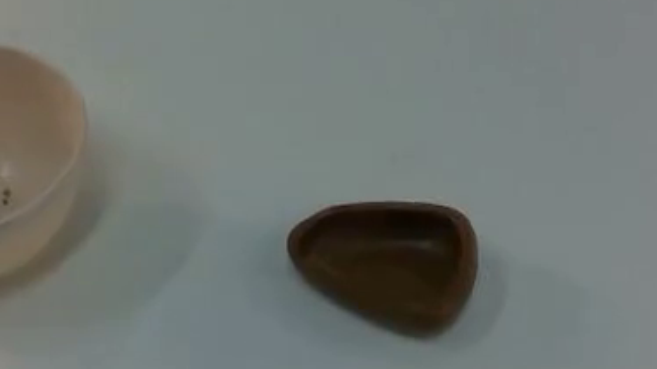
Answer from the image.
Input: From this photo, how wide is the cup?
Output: I'd say 8.8 cm.
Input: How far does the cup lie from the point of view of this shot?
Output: Somewhere near 54.1 cm.
